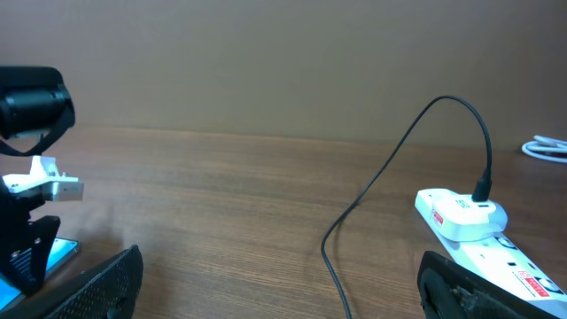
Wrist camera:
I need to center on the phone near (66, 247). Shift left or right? left
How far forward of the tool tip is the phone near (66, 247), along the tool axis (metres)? 0.195 m
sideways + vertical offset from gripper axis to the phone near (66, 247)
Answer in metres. left 0.262 m; down 0.171 m
